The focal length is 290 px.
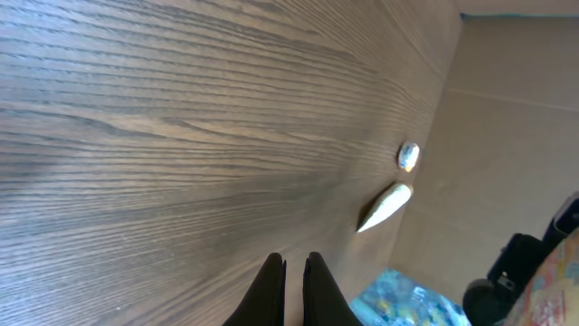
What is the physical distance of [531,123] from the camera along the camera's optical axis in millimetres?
766

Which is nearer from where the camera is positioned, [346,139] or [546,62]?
[346,139]

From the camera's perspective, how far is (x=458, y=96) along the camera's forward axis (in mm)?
861

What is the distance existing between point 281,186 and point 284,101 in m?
0.108

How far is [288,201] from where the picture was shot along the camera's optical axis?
15.54 inches

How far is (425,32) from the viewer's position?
2.030 feet

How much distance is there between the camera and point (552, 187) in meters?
0.746

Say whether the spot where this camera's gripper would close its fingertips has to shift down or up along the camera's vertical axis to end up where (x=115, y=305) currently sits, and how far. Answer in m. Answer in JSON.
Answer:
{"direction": "down", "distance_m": 0.083}

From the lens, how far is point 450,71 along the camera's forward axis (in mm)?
873

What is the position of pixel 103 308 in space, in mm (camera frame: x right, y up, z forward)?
(-149, -115, 232)

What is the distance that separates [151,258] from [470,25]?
0.995m

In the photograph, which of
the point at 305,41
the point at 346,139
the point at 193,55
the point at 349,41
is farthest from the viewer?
the point at 346,139

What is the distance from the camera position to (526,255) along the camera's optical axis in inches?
12.47

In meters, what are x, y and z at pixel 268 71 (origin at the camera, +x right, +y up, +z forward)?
(-0.022, 0.093, 0.298)

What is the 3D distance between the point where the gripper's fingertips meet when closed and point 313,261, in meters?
0.011

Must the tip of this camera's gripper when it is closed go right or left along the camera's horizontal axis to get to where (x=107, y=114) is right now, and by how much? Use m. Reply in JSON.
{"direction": "left", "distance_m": 0.121}

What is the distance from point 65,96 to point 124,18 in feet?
0.200

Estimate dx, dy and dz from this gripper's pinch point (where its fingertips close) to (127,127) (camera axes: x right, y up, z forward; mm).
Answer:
(-114, 59, 111)

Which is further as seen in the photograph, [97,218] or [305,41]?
[305,41]

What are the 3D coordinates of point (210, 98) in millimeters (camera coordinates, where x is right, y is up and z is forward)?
(-69, 56, 253)

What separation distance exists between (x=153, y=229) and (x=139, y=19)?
0.527 ft

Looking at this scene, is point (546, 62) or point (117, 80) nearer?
point (117, 80)

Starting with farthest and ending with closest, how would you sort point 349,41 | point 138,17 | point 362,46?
point 362,46
point 349,41
point 138,17

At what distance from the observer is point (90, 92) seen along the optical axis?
0.183 meters

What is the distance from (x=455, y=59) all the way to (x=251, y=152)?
0.822 metres

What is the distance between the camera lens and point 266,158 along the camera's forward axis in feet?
1.101

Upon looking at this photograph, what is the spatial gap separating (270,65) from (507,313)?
1.290 feet
